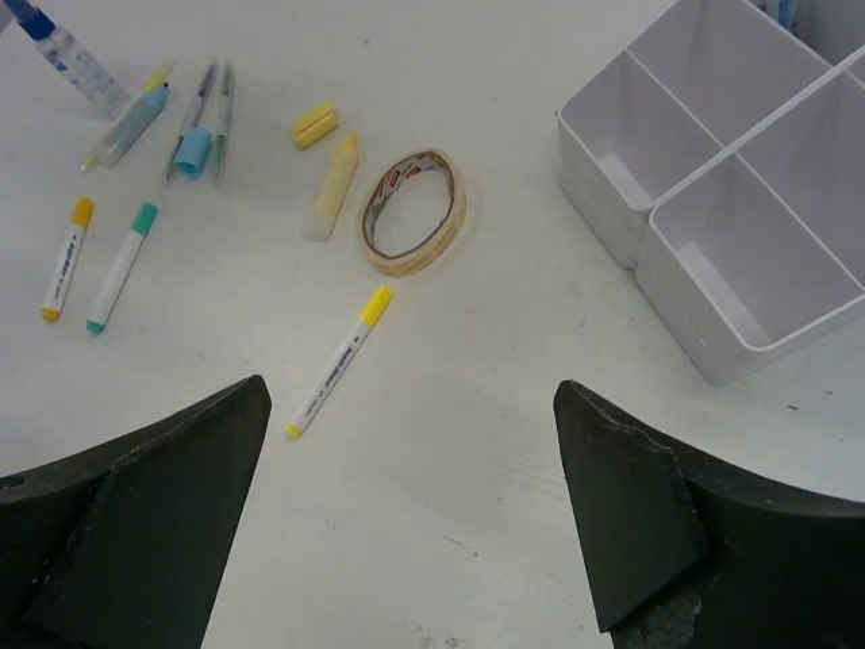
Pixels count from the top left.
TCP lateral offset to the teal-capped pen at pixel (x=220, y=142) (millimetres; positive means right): -191
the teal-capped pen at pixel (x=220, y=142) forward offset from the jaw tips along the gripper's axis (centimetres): 35.7
